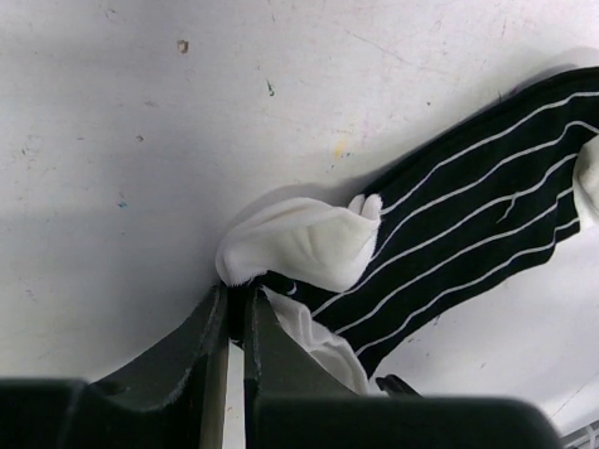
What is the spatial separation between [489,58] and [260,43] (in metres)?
0.085

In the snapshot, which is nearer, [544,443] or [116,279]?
[544,443]

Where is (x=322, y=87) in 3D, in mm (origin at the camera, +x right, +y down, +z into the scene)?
(6, -37, 135)

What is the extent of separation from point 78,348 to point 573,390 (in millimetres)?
397

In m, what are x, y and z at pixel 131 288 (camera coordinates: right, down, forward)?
(-0.046, 0.017, 0.132)

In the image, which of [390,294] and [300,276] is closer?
[300,276]

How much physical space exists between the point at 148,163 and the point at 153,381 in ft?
0.195

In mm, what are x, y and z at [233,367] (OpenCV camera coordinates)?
(-12, 25, 85)

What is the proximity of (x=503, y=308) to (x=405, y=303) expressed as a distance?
0.097m

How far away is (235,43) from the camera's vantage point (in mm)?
116

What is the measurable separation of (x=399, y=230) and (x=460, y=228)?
31 millimetres

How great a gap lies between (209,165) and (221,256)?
28mm

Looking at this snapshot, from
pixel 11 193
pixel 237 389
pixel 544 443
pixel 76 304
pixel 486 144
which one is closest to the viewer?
pixel 544 443

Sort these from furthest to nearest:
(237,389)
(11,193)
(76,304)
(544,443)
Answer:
(76,304) > (11,193) > (237,389) > (544,443)

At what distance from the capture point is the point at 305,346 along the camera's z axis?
15.4 cm

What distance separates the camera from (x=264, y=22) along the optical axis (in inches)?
4.63

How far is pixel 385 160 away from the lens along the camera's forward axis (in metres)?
0.162

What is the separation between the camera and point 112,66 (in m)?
0.103

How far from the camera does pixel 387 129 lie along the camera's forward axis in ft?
0.511

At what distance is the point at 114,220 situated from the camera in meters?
0.120

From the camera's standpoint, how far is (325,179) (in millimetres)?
152

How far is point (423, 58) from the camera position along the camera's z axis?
15.0 centimetres

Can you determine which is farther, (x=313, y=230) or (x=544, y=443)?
(x=313, y=230)
